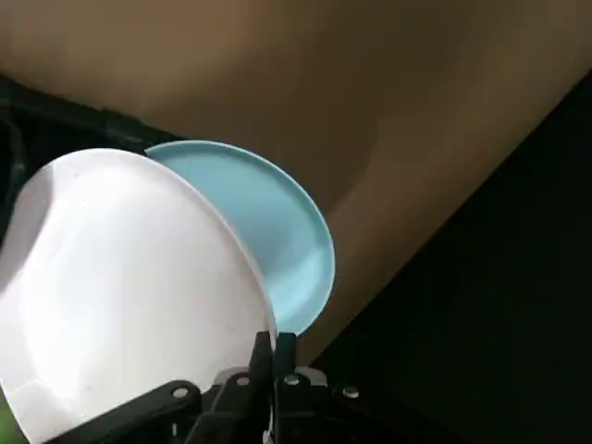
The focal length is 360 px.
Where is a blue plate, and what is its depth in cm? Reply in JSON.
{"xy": [274, 240], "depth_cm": 28.0}
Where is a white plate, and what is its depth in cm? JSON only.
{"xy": [129, 287], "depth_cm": 18.2}
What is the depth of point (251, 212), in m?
0.271
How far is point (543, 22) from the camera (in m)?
0.382
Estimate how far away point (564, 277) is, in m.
0.479
